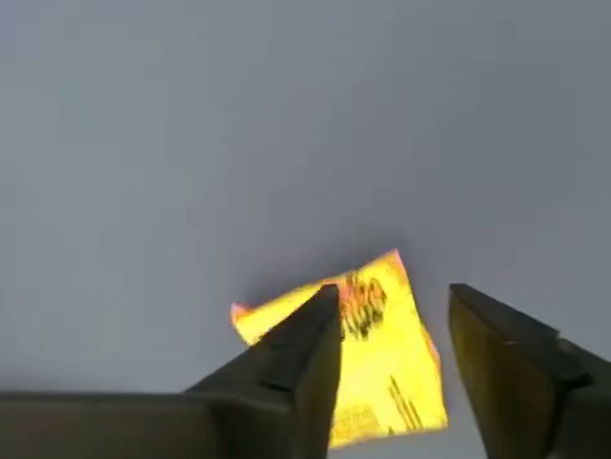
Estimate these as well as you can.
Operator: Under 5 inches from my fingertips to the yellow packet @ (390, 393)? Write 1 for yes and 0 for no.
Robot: 1
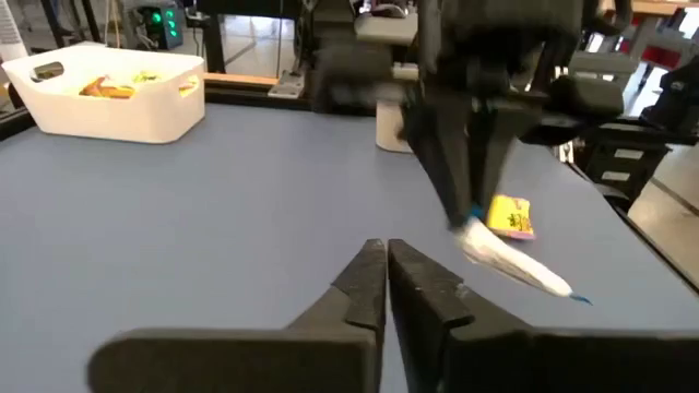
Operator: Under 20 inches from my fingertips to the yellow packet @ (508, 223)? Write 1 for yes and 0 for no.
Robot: 1
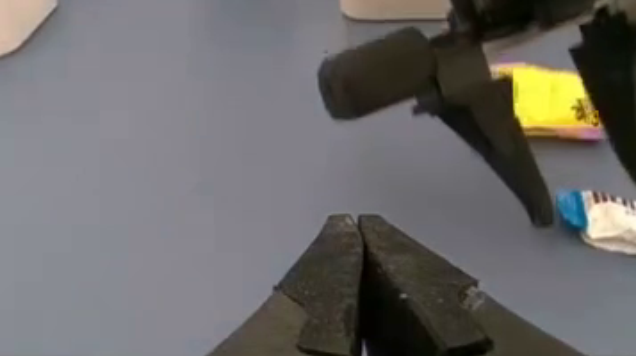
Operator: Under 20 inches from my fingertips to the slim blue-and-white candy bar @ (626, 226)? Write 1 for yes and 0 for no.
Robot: 1
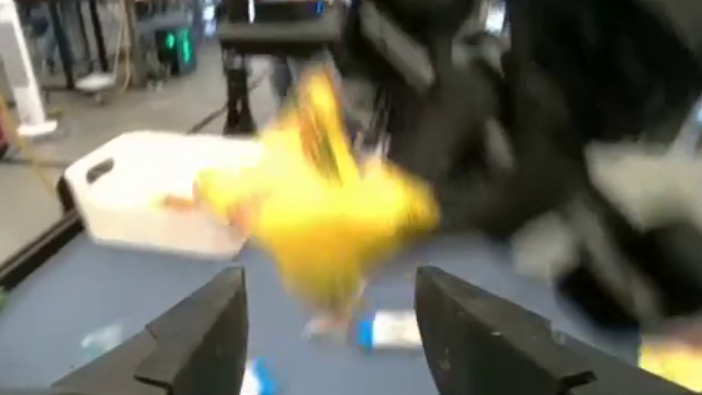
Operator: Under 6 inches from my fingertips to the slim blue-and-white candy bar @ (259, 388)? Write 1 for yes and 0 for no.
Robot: 0
